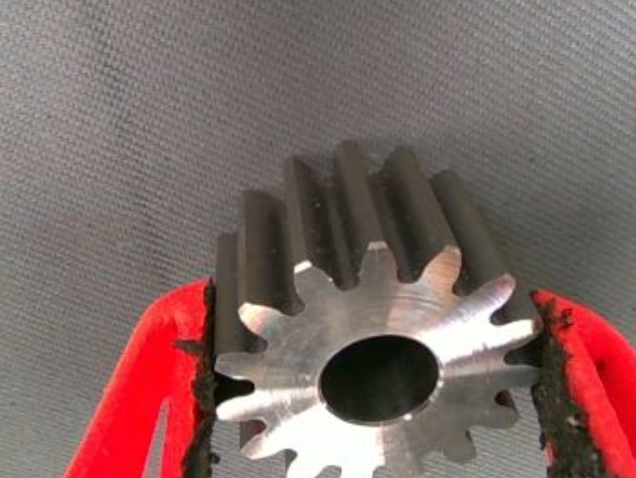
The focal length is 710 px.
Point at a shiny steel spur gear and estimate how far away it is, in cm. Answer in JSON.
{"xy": [373, 322], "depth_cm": 8.0}
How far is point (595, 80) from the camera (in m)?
0.100
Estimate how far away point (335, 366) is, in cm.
8.9
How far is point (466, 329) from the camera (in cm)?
8.1
